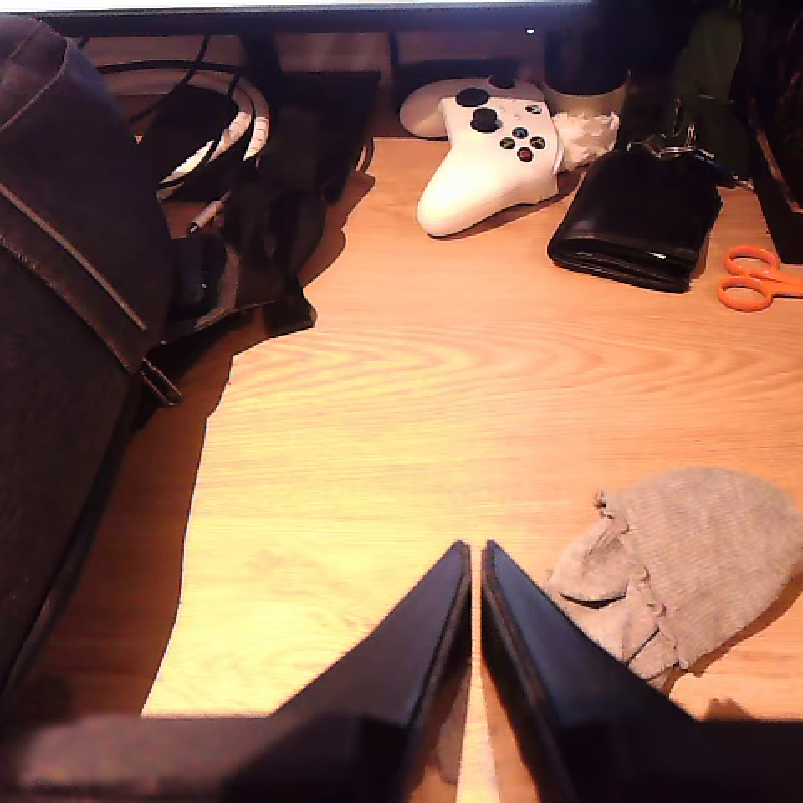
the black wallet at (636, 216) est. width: 8.9 cm
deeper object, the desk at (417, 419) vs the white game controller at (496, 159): the white game controller
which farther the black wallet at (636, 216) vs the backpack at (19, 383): the black wallet
